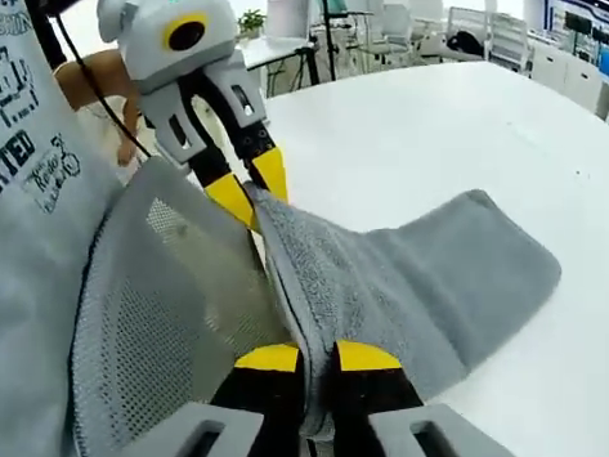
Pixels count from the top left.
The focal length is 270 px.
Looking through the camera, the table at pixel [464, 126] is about 0.470m away.
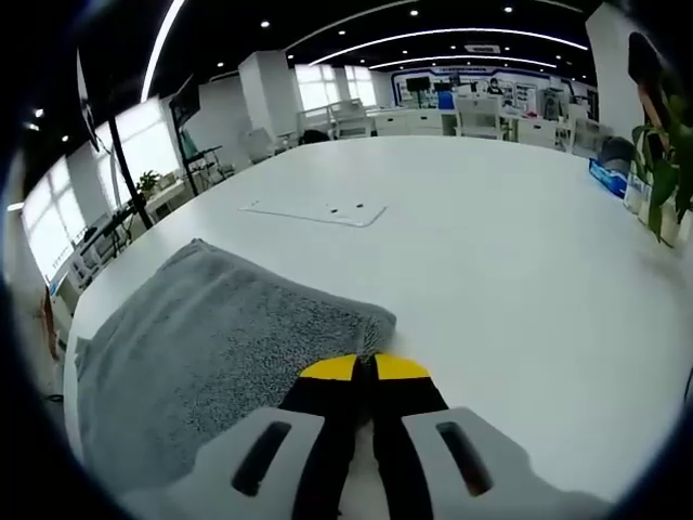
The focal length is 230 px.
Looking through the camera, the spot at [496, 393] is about 0.091m away.
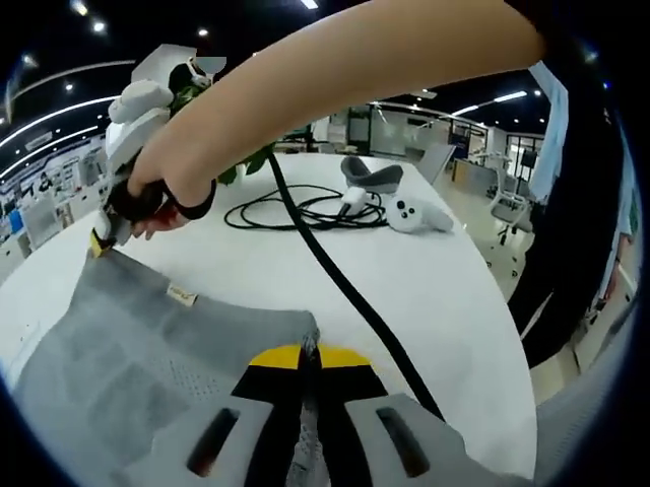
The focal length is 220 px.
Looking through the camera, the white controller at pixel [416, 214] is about 0.335m away.
